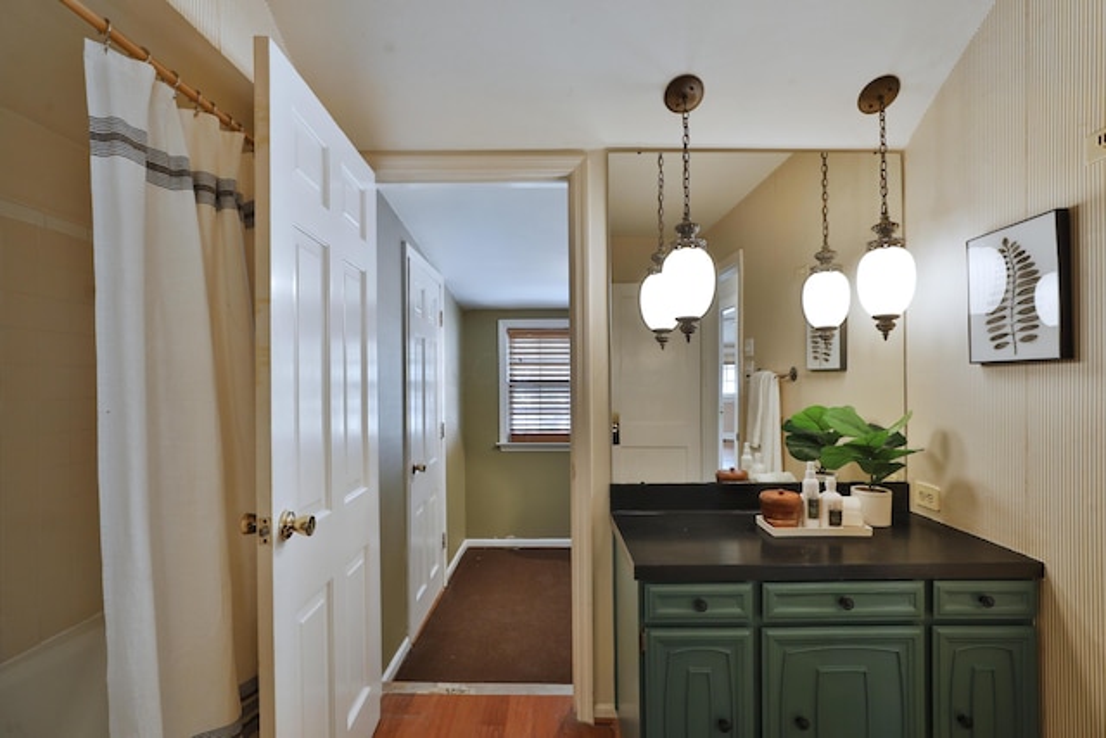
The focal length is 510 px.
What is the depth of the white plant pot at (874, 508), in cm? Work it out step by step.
Endpoints: (872, 485), (872, 527)
Physical size ≈ 13.8 cm
Size in pixels = 527 − 485 = 42 px
Distance from the camera = focal length × physical size ÷ size in pixels = 510 × 13.8 ÷ 42 = 167.6 cm
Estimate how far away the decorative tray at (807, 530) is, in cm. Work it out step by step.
Endpoints: (756, 525), (871, 536)
Physical size ≈ 36.0 cm
Size in pixels = √((871 − 756)² + (536 − 525)²) = 116 px
Distance from the camera = focal length × physical size ÷ size in pixels = 510 × 36.0 ÷ 116 = 158.3 cm
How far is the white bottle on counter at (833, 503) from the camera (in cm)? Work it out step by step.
Endpoints: (830, 474), (834, 526)
Physical size ≈ 16.5 cm
Size in pixels = √((834 − 830)² + (526 − 474)²) = 52 px
Distance from the camera = focal length × physical size ÷ size in pixels = 510 × 16.5 ÷ 52 = 161.8 cm
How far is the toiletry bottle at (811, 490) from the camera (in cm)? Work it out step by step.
Endpoints: (808, 461), (813, 527)
Physical size ≈ 21.2 cm
Size in pixels = √((813 − 808)² + (527 − 461)²) = 66 px
Distance from the camera = focal length × physical size ÷ size in pixels = 510 × 21.2 ÷ 66 = 163.8 cm
